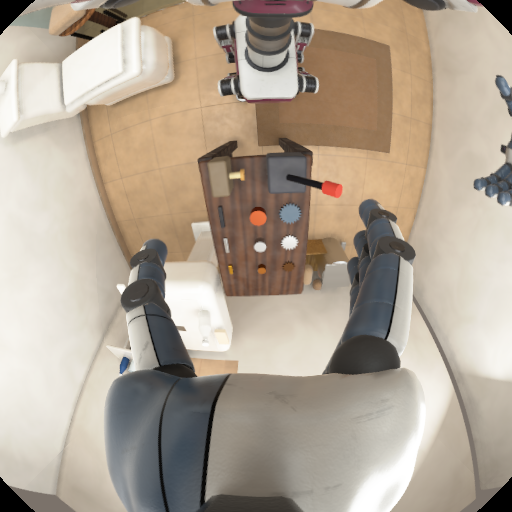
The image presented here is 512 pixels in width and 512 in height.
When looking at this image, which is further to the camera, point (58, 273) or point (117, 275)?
point (117, 275)

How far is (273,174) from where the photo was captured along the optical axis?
0.57m

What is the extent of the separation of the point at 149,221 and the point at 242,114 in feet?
4.10

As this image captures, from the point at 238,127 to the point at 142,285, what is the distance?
1.50 m

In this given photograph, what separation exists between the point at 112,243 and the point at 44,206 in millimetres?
873

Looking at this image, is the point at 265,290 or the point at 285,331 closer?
the point at 265,290

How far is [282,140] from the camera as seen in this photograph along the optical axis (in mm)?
1083

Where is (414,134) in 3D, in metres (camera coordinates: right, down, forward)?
(1.344, -1.030, 1.136)

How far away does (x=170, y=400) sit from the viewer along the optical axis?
0.095ft

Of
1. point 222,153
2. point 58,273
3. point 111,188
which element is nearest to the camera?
point 222,153

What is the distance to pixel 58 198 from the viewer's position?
38.52 inches

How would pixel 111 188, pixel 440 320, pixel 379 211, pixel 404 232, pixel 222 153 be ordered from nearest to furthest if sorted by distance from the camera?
pixel 379 211 < pixel 222 153 < pixel 440 320 < pixel 111 188 < pixel 404 232

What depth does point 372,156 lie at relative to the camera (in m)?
1.32

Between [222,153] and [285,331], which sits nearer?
[222,153]

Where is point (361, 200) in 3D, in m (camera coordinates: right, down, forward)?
(0.912, -0.480, 1.556)

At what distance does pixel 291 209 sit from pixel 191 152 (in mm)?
1084

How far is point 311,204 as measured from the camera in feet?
5.28

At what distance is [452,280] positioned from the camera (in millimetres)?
1106

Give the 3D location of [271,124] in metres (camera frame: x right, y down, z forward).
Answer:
(0.109, -0.927, 1.228)

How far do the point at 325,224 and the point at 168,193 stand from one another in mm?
1387

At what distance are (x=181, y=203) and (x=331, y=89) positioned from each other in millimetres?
1498

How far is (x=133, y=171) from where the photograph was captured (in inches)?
56.28

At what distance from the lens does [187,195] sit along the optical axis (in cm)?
158.1
